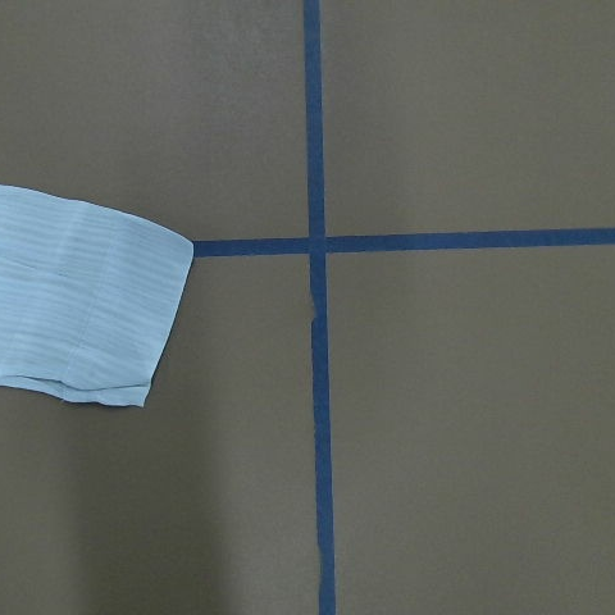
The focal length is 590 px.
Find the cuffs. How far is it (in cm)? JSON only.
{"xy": [127, 308], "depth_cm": 36.2}
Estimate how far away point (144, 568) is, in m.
0.35
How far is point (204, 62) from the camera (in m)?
0.37
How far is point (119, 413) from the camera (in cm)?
36.2
